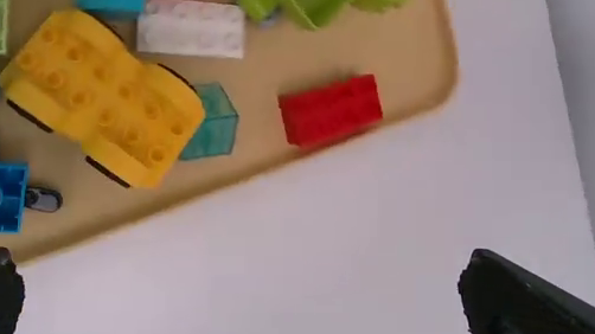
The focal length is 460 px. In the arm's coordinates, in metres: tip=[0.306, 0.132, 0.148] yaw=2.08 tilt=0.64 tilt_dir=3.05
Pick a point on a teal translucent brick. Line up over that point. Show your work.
Teal translucent brick: pixel (213, 122)
Going straight down, the gripper lands at: (113, 186)
Error right in the image: about 0.051 m
Error up in the image: about 0.037 m
Image right, in the arm's axes = (cos(yaw), sin(yaw)) = (cos(2.08), sin(2.08)) = (-0.487, 0.873)
Image up, in the arm's axes = (-sin(yaw), cos(yaw)) = (-0.873, -0.487)
Move = error right * image right + error up * image up = 0.051 * (-0.487, 0.873) + 0.037 * (-0.873, -0.487) = (-0.057, 0.027) m
Target = tip + move = (0.306, 0.132) + (-0.057, 0.027) = (0.249, 0.159) m
Distance to move = sqrt((-0.057)^2 + 0.027^2) = 0.063 m
Lined up before moving (within 0.02 m)? 0.063 >= 0.02, so no
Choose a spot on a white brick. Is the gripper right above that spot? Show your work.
White brick: pixel (191, 29)
Going straight down, the gripper lands at: (113, 186)
Error right in the image: about 0.041 m
Error up in the image: about 0.090 m
Image right, in the arm's axes = (cos(yaw), sin(yaw)) = (cos(2.08), sin(2.08)) = (-0.487, 0.873)
Image up, in the arm's axes = (-sin(yaw), cos(yaw)) = (-0.873, -0.487)
Move = error right * image right + error up * image up = 0.041 * (-0.487, 0.873) + 0.090 * (-0.873, -0.487) = (-0.099, -0.008) m
Target = tip + move = (0.306, 0.132) + (-0.099, -0.008) = (0.207, 0.124) m
Distance to move = sqrt((-0.099)^2 + (-0.008)^2) = 0.099 m
Lined up (within 0.02 m)? 0.099 >= 0.02, so no
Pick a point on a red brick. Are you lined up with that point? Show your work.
Red brick: pixel (330, 110)
Going straight down, the gripper lands at: (113, 186)
Error right in the image: about 0.129 m
Error up in the image: about 0.044 m
Image right, in the arm's axes = (cos(yaw), sin(yaw)) = (cos(2.08), sin(2.08)) = (-0.487, 0.873)
Image up, in the arm's axes = (-sin(yaw), cos(yaw)) = (-0.873, -0.487)
Move = error right * image right + error up * image up = 0.129 * (-0.487, 0.873) + 0.044 * (-0.873, -0.487) = (-0.101, 0.091) m
Target = tip + move = (0.306, 0.132) + (-0.101, 0.091) = (0.205, 0.223) m
Distance to move = sqrt((-0.101)^2 + 0.091^2) = 0.136 m
Lined up (within 0.02 m)? 0.136 >= 0.02, so no
